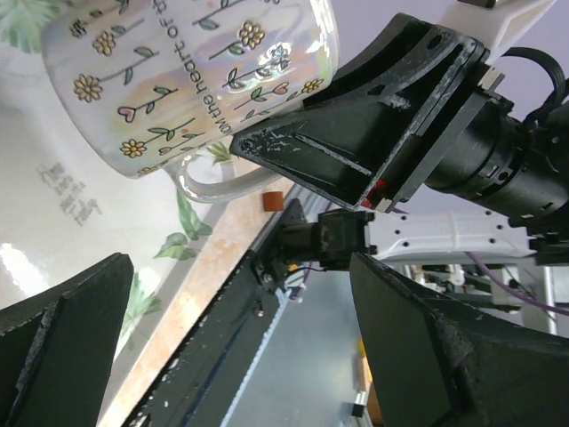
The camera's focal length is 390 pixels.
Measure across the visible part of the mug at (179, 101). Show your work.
Real size ≈ 10.6 cm
Edge pixels: (61, 101), (301, 101)
Size in pixels = 301 − 61 = 240 px
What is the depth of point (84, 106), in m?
0.158
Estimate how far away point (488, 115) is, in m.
0.211
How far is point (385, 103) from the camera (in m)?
0.190
